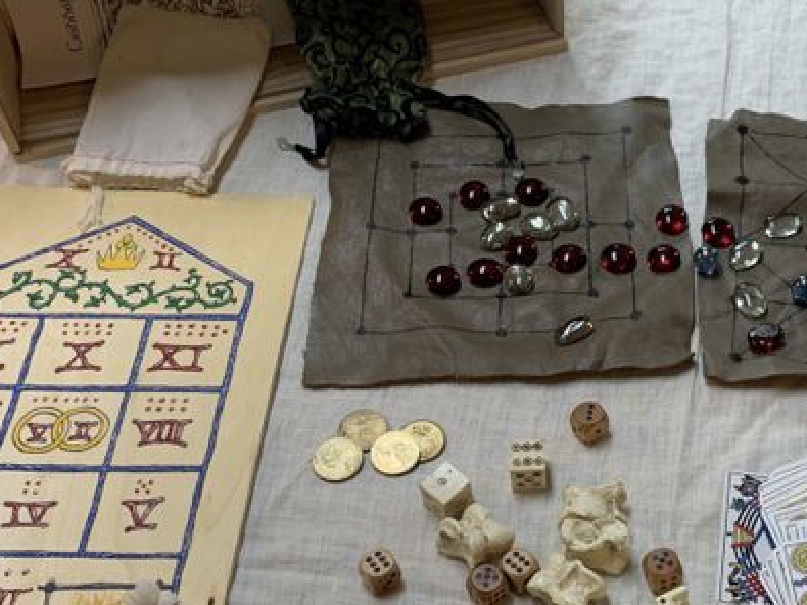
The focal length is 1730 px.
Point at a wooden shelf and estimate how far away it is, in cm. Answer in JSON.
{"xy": [450, 11], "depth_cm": 111.4}
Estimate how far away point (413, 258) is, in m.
0.98
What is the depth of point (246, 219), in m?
1.00
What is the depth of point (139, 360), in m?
0.94
